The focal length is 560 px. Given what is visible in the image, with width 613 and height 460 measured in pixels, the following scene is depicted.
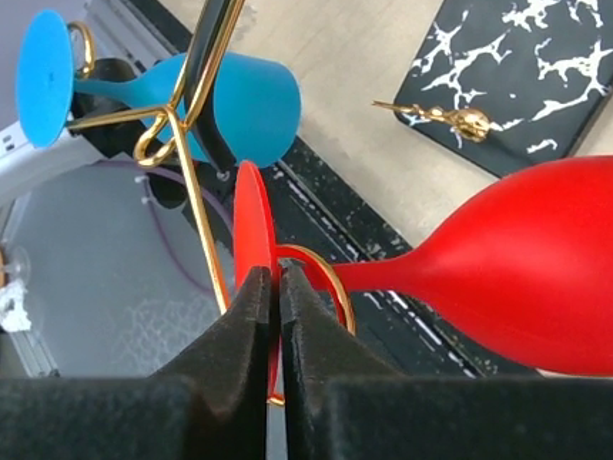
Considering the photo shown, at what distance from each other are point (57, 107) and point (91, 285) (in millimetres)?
536

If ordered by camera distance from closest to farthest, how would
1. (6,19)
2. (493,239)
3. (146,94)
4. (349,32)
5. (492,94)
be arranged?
(493,239) < (146,94) < (492,94) < (349,32) < (6,19)

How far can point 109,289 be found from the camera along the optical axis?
746 millimetres

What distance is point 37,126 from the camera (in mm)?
303

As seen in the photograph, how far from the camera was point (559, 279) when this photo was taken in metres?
0.181

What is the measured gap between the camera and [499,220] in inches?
7.65

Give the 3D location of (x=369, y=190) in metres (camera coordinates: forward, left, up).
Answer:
(0.501, -0.056, 0.036)

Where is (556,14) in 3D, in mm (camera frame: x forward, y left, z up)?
(380, -169, 146)

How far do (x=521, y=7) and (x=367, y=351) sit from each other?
1.243ft

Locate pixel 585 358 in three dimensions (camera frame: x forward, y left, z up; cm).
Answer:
(18.4, -9.0, -4.1)

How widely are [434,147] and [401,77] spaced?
0.068 m

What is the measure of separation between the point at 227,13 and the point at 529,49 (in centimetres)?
26.4

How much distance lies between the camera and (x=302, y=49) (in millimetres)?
540

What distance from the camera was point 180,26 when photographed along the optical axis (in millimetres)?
656

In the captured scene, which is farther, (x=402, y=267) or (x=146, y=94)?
(x=146, y=94)

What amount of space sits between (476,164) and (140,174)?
0.433 m

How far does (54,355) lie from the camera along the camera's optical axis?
84.1 cm

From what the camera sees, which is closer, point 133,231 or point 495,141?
point 495,141

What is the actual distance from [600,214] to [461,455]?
0.177m

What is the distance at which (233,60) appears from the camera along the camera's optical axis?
14.41 inches

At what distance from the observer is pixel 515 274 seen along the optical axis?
0.186 metres

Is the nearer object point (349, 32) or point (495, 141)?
point (495, 141)

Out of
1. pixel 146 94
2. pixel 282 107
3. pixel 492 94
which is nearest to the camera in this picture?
pixel 146 94
